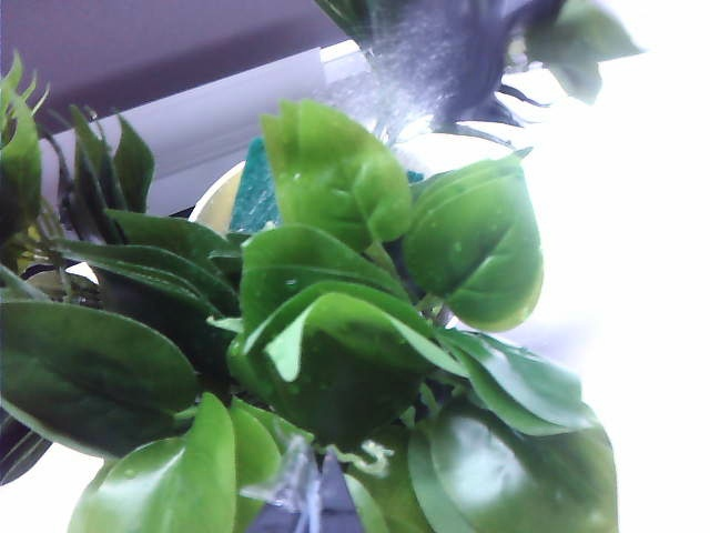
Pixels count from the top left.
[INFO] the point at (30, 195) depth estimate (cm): 19.8
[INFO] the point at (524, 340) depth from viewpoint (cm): 37.8
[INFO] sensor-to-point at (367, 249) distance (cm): 15.0
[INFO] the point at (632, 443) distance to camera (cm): 33.8
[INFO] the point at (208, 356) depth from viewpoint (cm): 15.6
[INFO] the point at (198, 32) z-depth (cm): 44.8
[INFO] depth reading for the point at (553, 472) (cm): 12.6
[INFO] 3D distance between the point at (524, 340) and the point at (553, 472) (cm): 26.3
